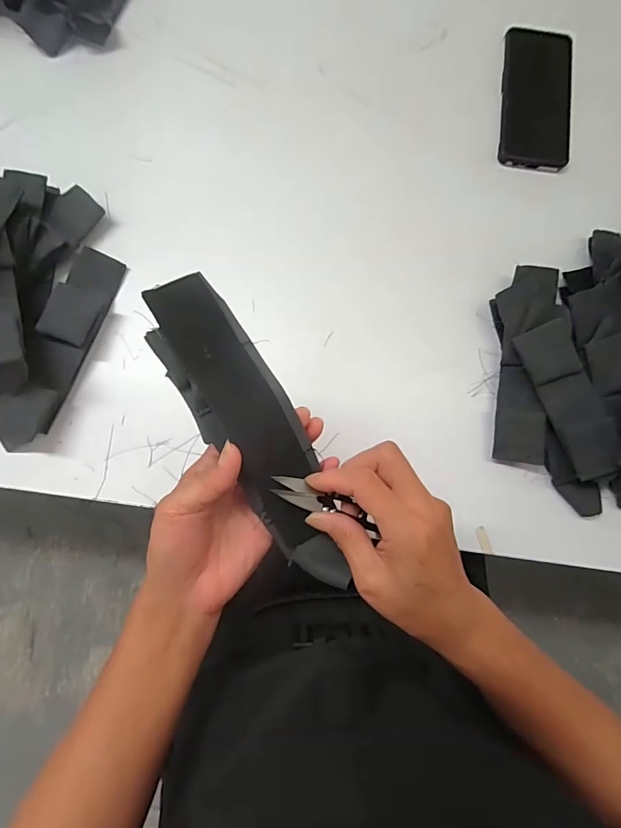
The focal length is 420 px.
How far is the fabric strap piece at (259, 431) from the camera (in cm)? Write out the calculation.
Edges: (166, 285), (347, 589)
True size across the view ≈ 21.9 cm
Size in pixels = √((347 − 166)² + (589 − 285)²) = 354 px
Distance = focal length × true size / size in pixels = 420 × 21.9 / 354 = 26.0 cm
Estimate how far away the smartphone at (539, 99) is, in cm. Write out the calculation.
Edges: (539, 30), (532, 170)
True size across the view ≈ 16.0 cm
Size in pixels = √((539 − 532)² + (170 − 30)²) = 140 px
Distance = focal length × true size / size in pixels = 420 × 16.0 / 140 = 48.0 cm
